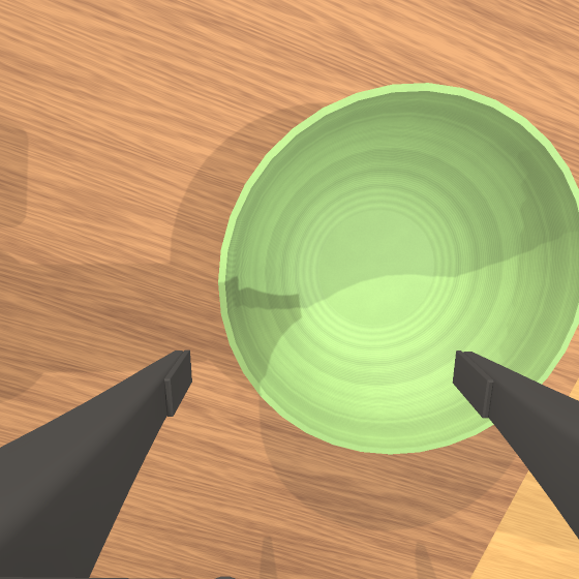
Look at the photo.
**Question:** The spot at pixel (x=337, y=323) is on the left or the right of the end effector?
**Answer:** right

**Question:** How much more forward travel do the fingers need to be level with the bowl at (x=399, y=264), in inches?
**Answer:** 3.9

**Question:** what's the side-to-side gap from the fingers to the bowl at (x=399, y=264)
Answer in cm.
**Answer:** 5.3 to the right

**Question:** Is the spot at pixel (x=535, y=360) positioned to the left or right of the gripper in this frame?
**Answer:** right

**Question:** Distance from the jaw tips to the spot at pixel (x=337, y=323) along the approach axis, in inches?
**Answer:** 3.7

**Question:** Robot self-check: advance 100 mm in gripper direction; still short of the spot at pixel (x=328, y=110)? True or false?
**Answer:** false

